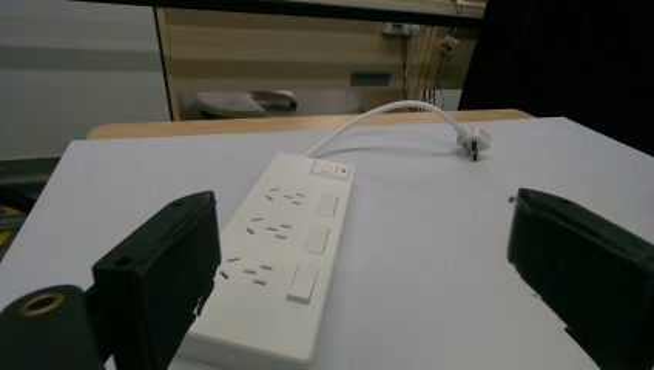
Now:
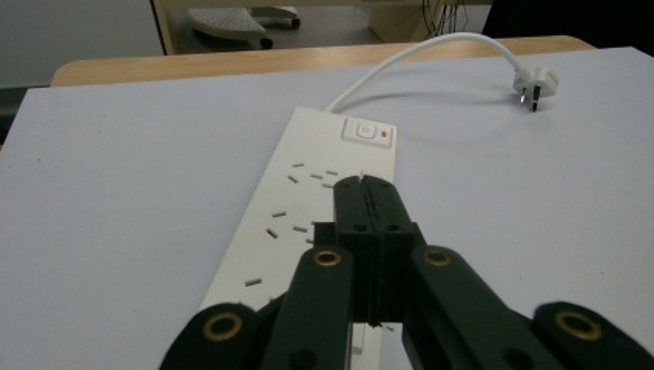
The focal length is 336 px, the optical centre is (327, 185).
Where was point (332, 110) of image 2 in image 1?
[307, 156]
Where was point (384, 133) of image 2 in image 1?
[344, 170]
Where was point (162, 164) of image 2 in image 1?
[170, 192]
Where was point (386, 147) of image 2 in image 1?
[344, 179]
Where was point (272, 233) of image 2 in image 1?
[250, 231]
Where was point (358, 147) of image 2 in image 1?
[323, 179]
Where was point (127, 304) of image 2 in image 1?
hidden
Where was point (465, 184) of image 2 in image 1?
[410, 210]
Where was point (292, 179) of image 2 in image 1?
[269, 198]
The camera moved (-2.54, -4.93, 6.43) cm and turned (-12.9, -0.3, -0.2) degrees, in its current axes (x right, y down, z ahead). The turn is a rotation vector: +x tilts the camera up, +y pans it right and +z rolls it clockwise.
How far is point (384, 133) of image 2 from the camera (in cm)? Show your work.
Same point in image 1: (344, 170)
Lens distortion: small
With the camera's turn undone = (344, 170) rotated by (12.9, 0.3, 0.2) degrees = (347, 92)
Shift in y = 92 − 133 = -41 px
Pixels from centre = 92 − 185 = -93 px
Depth = (focal length × move down − pixels from centre × move ahead) / shift = (336 × (-4.93) − (-93) × 6.43) / (-41) = (-1656.48 − (-597.99)) / (-41) = -1058.49 / (-41) = 25.8 cm
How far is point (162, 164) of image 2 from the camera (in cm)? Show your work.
Same point in image 1: (170, 192)
Lens distortion: small
With the camera's turn undone = (170, 192) rotated by (12.9, 0.3, 0.2) degrees = (169, 115)
Shift in y = 115 − 164 = -49 px
Pixels from centre = 115 − 185 = -70 px
Depth = (focal length × move down − pixels from centre × move ahead) / shift = (336 × (-4.93) − (-70) × 6.43) / (-49) = (-1656.48 − (-450.1)) / (-49) = -1206.38 / (-49) = 24.6 cm
